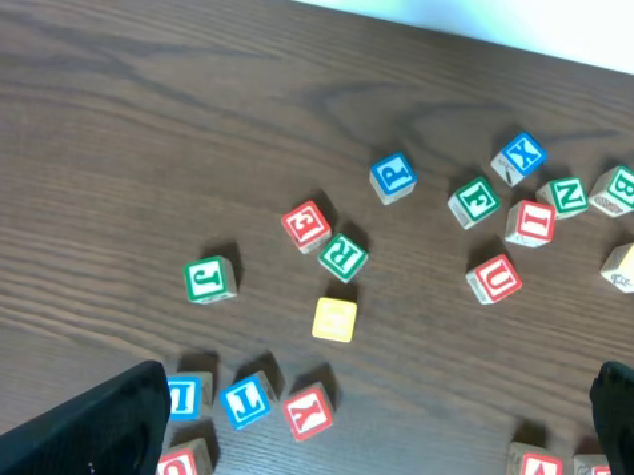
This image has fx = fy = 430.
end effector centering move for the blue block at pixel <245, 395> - Left 9.7 centimetres; down 17.5 centimetres
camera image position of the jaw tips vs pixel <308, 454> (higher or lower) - Higher
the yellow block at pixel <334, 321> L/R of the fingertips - Left
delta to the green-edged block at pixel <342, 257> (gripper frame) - Left 2.7 centimetres; down 9.4 centimetres; forward 23.0 centimetres
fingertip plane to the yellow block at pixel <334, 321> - 19.9 centimetres
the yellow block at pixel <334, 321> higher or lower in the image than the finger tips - Higher
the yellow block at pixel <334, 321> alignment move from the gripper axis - Left 3.3 centimetres; down 13.4 centimetres
